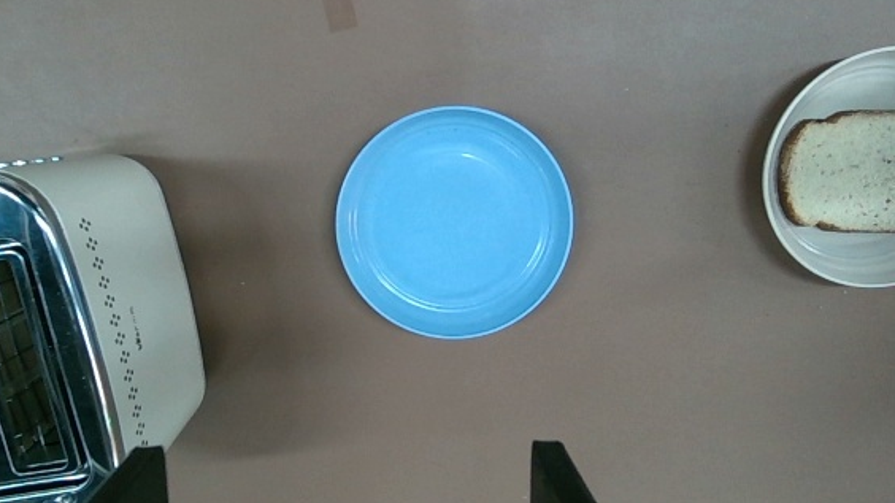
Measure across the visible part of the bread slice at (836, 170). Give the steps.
Physical span ~ 9.7 cm
Edges: (836, 115), (836, 230)
Span in pixels = 230 - 115 = 115 px
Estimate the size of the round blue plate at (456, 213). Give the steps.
Physical span ~ 19.8 cm
Edges: (337, 222), (572, 222)
Span in pixels = 572 - 337 = 235 px
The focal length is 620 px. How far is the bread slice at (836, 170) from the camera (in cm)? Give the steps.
Distance = focal length * physical span / span in pixels = 620 * 9.7 / 115 = 52.3 cm
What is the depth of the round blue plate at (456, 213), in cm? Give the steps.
Distance = focal length * physical span / span in pixels = 620 * 19.8 / 235 = 52.2 cm
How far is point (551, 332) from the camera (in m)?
0.554
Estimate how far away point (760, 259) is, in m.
0.539
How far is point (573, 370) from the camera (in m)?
0.560
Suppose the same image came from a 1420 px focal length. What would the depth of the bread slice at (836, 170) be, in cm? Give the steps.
Distance = focal length * physical span / span in pixels = 1420 * 9.7 / 115 = 119.8 cm
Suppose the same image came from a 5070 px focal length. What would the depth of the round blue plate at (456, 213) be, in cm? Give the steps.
Distance = focal length * physical span / span in pixels = 5070 * 19.8 / 235 = 427.2 cm
